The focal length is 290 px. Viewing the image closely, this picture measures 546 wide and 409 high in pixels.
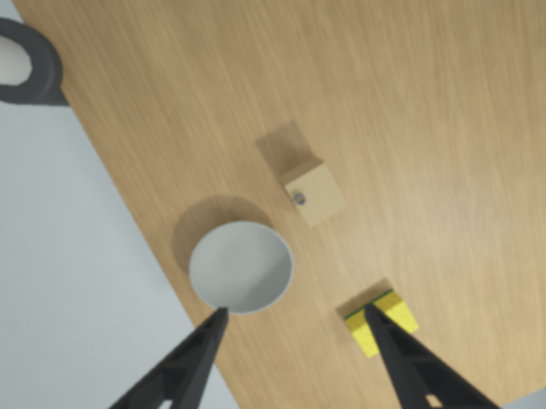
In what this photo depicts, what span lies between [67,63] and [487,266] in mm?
683

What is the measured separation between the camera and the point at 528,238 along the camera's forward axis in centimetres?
47.2

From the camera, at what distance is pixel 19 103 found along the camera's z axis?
339 mm

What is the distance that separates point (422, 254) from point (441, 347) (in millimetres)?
202

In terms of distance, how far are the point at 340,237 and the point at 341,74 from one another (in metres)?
0.236

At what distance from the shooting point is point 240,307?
0.434 metres

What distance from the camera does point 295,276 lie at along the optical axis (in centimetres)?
45.7

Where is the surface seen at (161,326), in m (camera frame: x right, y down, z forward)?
(-0.543, 0.599, 1.491)

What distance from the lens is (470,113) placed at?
0.399 meters

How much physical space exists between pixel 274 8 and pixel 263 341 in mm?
487

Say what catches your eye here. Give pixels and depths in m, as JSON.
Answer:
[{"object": "bowl", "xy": [241, 267], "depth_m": 0.440}, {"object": "box", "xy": [315, 191], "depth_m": 0.360}, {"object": "sponge", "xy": [390, 307], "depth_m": 0.449}]

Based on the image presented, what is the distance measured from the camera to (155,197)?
0.402m

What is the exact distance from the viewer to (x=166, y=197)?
1.324 ft

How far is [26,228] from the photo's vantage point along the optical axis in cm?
129.3

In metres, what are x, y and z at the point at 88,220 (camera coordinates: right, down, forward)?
(-0.789, 0.065, 1.302)
